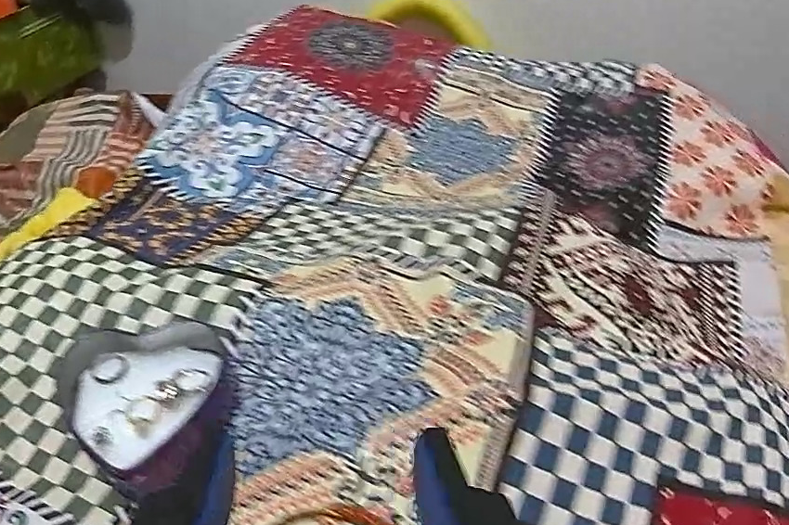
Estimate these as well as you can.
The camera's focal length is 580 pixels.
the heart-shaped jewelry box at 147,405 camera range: 11.7 inches.
